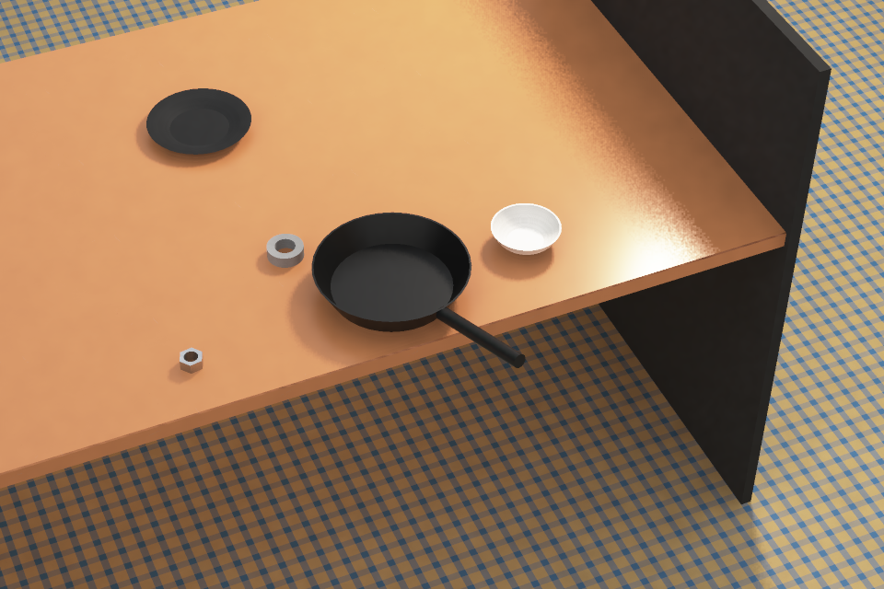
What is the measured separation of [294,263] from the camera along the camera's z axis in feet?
9.694

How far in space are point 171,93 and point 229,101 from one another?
4.32 inches

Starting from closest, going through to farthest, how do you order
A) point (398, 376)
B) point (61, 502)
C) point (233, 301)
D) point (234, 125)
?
point (233, 301) → point (234, 125) → point (61, 502) → point (398, 376)

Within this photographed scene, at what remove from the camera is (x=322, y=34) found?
338.4cm

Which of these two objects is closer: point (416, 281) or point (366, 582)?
point (416, 281)

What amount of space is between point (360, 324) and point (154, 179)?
0.481 metres

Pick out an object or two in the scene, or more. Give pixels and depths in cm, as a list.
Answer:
- plate (199, 121): 320.2 cm

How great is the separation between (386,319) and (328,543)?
2.204 feet

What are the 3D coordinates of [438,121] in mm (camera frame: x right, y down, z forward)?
(-5, -289, 3214)

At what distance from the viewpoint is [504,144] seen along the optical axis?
3171 millimetres

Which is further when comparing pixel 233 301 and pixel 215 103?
pixel 215 103

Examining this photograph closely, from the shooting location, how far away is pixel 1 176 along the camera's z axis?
3103 mm

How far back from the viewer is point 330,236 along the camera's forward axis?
2.943 m

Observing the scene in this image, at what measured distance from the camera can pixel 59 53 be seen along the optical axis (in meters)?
3.337

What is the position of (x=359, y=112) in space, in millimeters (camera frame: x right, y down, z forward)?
(-138, -304, 3228)

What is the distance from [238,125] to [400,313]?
20.11 inches

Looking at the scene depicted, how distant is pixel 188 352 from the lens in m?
2.801

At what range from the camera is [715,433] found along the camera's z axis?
3.489 meters
